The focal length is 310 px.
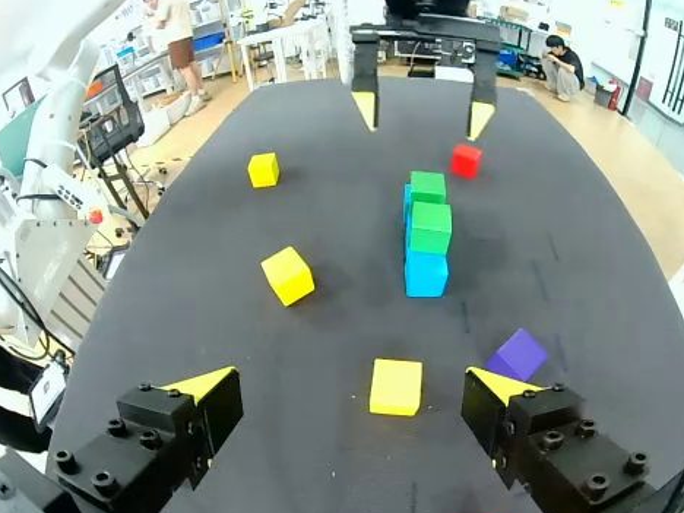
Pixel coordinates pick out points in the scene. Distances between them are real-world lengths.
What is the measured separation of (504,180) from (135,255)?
18.61 inches

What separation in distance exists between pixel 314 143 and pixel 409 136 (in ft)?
0.46

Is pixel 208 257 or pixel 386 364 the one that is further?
pixel 208 257

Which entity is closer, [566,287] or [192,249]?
[566,287]

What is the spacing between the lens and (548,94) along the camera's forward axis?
107.12 inches

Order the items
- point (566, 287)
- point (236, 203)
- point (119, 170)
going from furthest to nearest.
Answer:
point (119, 170) → point (236, 203) → point (566, 287)

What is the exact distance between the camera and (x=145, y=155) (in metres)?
2.27

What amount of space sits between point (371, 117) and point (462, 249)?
0.15m

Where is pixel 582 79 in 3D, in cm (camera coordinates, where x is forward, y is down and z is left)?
(237.3, -216.2, -280.2)

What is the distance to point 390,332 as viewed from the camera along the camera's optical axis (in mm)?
232

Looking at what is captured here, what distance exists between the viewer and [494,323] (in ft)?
0.74

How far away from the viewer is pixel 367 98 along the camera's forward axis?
0.816 feet

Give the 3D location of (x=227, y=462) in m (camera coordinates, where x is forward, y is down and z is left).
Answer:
(0.172, 0.144, 0.084)

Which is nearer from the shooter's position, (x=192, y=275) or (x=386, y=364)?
(x=386, y=364)

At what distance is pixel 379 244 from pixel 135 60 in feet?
12.85

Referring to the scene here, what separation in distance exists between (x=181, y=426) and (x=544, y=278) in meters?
0.30

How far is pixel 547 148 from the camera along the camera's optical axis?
40.2 centimetres

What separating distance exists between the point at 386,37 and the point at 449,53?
8.158 ft

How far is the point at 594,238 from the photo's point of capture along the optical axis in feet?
0.89

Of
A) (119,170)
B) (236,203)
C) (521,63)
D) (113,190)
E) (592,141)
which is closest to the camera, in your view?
(236,203)

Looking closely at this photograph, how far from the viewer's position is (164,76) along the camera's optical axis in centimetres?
291.7

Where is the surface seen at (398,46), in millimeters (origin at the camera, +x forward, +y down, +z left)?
(3027, -2528, -624)

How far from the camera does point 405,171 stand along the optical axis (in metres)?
0.37
